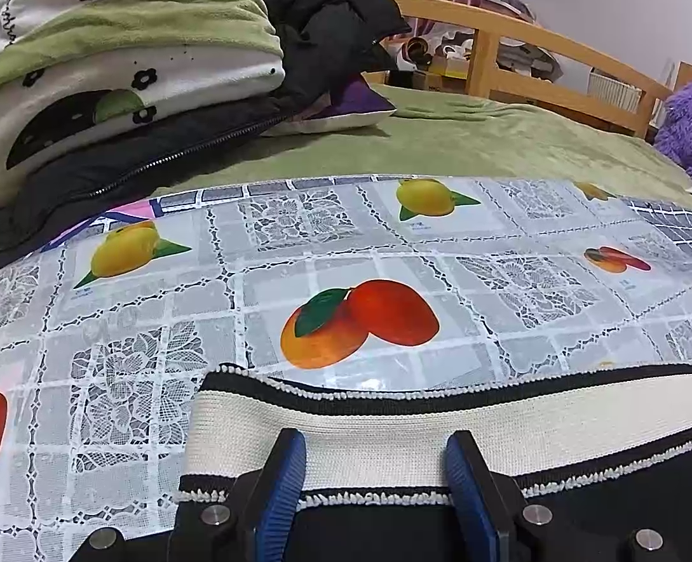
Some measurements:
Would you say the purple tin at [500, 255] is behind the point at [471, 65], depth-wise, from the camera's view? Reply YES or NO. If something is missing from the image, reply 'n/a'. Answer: n/a
Where in the image can you see the fruit-print plastic cloth? If something is missing from the image, reply 'n/a'. Answer: [370, 281]
Now determine: the point at [567, 467] or the point at [626, 249], which is farther from the camera? Answer: point at [626, 249]
What distance is the black jacket at [318, 28] from the camera at? Give it in cm. Leave out the unit. If something is missing from the image, reply 'n/a'. Answer: 45.0
